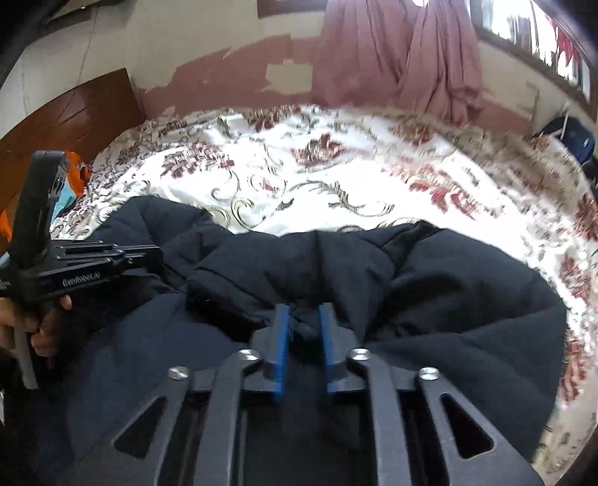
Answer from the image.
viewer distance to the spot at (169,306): 0.163 metres.
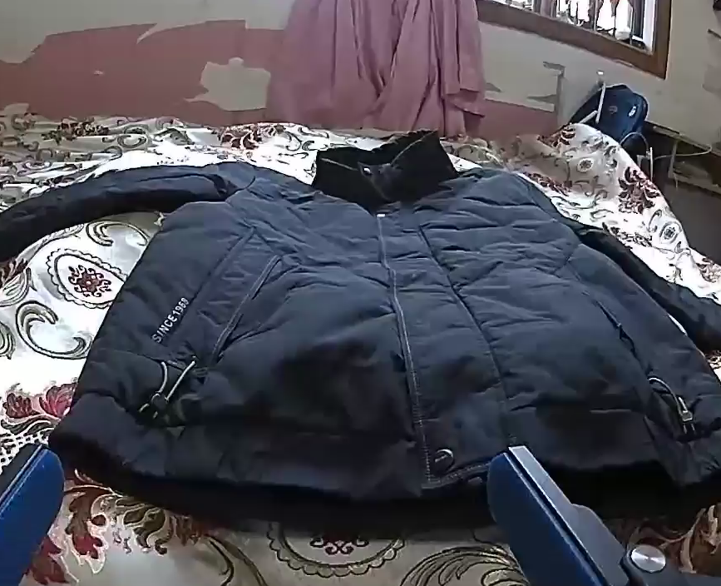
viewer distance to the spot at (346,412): 0.303 metres.
